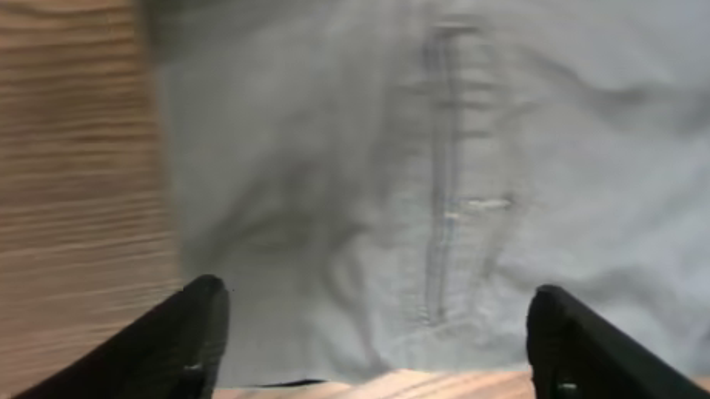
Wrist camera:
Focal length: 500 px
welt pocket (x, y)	(x=444, y=170)
